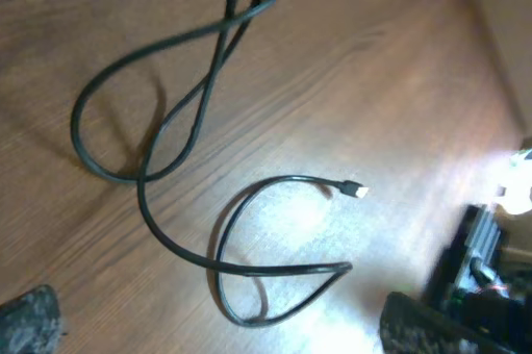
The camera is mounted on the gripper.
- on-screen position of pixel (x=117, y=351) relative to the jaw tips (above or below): below
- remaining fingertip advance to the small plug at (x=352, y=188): 26 cm
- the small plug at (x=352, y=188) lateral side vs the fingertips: right
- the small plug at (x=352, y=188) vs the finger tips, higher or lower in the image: higher
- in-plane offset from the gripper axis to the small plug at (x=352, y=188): right: 14 cm, down: 9 cm
